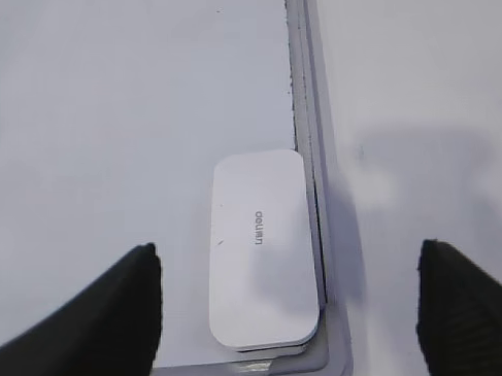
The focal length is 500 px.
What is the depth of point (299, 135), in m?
0.384
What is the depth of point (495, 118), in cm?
39.0
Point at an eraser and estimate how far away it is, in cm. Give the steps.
Location: (266, 250)
Opposite edges: (209, 255), (312, 245)
Span in the image = √((312 − 209)² + (255 − 245)²) = 103 px
Actual span ≈ 6.1 cm
Distance = focal length × actual span ÷ span in the image = 500 × 6.1 ÷ 103 = 29.6 cm
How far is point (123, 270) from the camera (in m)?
0.102
